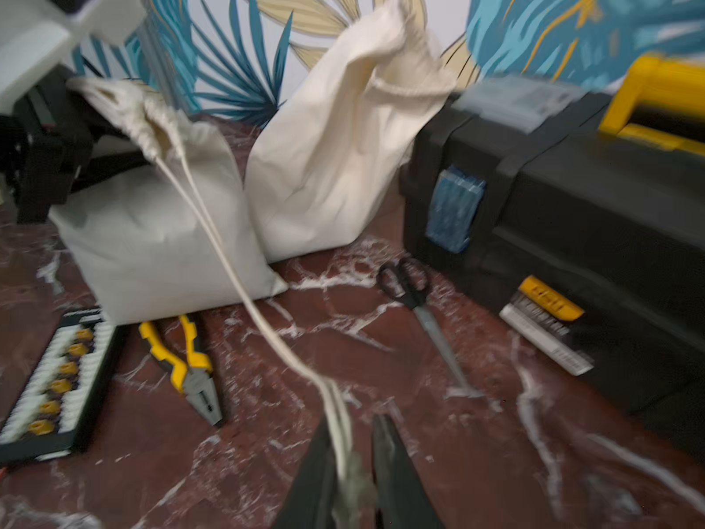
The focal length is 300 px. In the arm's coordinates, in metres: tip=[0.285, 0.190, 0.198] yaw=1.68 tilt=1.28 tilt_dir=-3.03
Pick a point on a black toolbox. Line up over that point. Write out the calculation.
Black toolbox: at (645, 236)
Spot straight below the gripper: (357, 528)
Gap right in the picture ≈ 0.196 m
Gap up in the picture ≈ 0.123 m
Picture right, in the arm's axes = (cos(yaw), sin(yaw)) = (cos(1.68), sin(1.68)) = (-0.109, 0.994)
Picture up, in the arm's axes = (-sin(yaw), cos(yaw)) = (-0.994, -0.109)
Move = gap right × picture right + gap up × picture up = 0.196 × (-0.109, 0.994) + 0.123 × (-0.994, -0.109) = (-0.144, 0.181) m
Goal = tip + move = (0.285, 0.190) + (-0.144, 0.181) = (0.141, 0.371) m
Distance to move = √((-0.144)² + 0.181²) = 0.231 m
Lined up already (within 0.02 m)? 0.231 ≥ 0.02, so no
